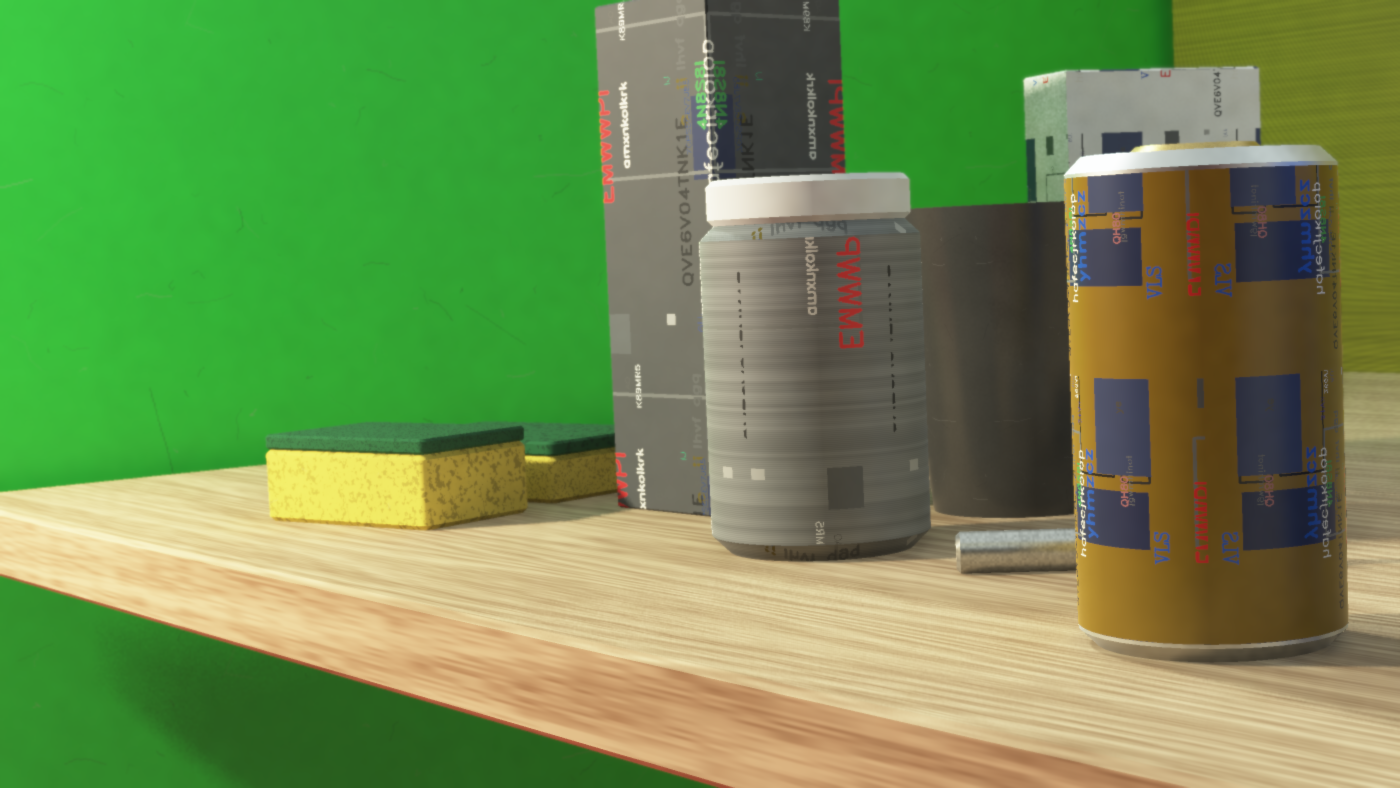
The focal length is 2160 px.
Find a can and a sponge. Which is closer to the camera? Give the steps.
Can: pixel (1207, 401), depth ≈ 50.6 cm
Sponge: pixel (397, 474), depth ≈ 82.9 cm
Depths: 50.6 < 82.9
Answer: can
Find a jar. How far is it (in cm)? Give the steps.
Position in the image: (814, 367)
Edges: (807, 175), (822, 560)
Size in pixels = √((822 − 807)² + (560 − 175)²) = 385 px
Physical size ≈ 12.4 cm
Distance = focal length × physical size ÷ size in pixels = 2160 × 12.4 ÷ 385 = 69.6 cm
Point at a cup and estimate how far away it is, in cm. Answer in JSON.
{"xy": [997, 359], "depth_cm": 77.7}
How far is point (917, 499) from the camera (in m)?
0.713
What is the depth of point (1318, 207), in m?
0.511
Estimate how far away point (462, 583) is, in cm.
69.0
